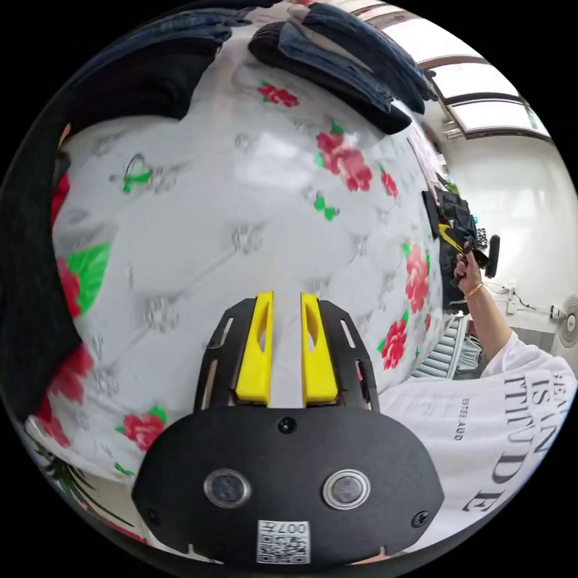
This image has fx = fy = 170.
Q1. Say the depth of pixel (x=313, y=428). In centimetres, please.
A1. 4.5 centimetres

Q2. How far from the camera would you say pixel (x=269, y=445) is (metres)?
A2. 0.040 metres

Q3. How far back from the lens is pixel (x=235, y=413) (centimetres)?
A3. 4.8 centimetres

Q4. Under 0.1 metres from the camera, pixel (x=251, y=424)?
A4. Yes

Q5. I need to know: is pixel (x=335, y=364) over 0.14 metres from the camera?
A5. No

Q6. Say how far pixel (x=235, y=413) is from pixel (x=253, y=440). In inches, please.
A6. 0.5 inches

